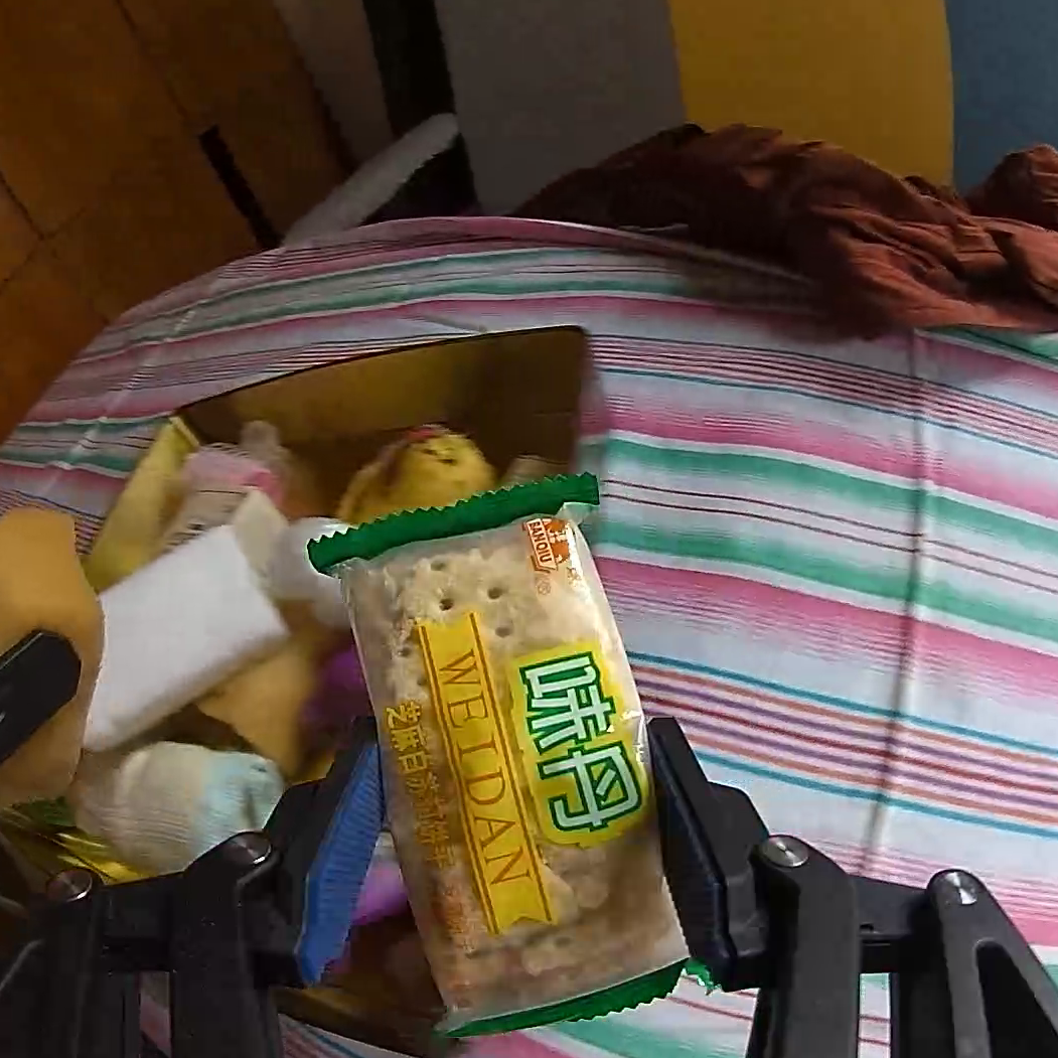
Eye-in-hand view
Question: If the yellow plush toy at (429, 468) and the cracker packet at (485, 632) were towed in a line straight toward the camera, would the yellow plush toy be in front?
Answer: No.

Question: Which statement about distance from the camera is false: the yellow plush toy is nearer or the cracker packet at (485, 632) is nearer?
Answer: The yellow plush toy is nearer.

